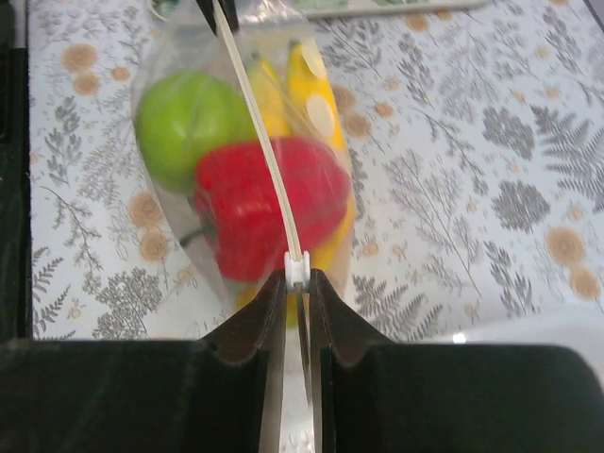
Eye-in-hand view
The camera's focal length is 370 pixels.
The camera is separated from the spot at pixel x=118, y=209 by 37.0 cm.
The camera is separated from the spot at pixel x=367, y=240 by 37.1 cm.
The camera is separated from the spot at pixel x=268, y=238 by 19.4 cm.
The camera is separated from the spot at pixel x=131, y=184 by 37.9 cm.
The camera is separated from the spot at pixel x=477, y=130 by 41.7 cm.
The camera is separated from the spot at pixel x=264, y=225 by 19.0 cm.
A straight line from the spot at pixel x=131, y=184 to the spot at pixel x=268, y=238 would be 24.9 cm long.
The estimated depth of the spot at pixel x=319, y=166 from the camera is 21.6 cm.
